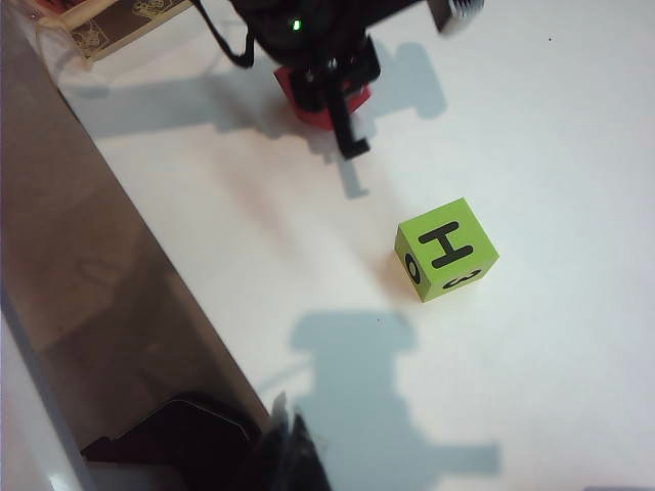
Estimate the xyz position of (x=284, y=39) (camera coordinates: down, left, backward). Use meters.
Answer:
(-0.112, 0.027, -0.255)

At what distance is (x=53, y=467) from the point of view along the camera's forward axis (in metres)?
0.328

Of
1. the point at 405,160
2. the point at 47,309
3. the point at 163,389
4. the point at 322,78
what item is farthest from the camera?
the point at 47,309

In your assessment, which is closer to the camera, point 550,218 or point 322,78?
point 322,78

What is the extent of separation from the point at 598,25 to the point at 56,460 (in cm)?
58.7

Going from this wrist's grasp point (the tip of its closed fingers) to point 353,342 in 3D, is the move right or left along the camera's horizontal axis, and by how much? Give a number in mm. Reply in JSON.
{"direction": "right", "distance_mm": 24}

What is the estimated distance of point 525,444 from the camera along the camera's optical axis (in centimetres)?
31.8

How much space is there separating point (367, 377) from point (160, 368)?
0.907m

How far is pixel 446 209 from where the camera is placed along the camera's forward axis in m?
0.331

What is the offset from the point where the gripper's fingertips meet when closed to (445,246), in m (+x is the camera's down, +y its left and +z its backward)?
(-0.036, -0.087, -0.226)

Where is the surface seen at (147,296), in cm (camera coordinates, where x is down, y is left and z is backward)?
(13.1, 46.7, -117.5)

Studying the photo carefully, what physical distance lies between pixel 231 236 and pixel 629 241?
31.7 cm

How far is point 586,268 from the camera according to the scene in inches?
14.14

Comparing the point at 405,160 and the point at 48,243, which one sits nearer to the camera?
the point at 405,160

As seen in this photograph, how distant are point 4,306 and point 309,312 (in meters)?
0.260

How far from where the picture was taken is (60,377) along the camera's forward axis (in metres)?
1.121

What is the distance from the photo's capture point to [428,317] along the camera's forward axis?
0.354 m

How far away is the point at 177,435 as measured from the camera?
92.7 cm

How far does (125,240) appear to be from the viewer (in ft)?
4.047

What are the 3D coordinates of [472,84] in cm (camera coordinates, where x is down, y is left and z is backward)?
(-14.6, -12.7, -42.8)

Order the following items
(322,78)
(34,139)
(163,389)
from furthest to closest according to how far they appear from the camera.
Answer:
(34,139) > (163,389) > (322,78)

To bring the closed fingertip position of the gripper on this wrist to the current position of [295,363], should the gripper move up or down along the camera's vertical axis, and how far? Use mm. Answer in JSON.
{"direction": "down", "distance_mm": 52}

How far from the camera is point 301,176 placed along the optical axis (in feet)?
1.333

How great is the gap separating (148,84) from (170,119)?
50mm

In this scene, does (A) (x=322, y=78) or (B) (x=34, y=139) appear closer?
(A) (x=322, y=78)

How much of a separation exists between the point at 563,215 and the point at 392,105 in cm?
17.4

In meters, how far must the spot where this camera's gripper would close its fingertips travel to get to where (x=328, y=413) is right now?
0.253
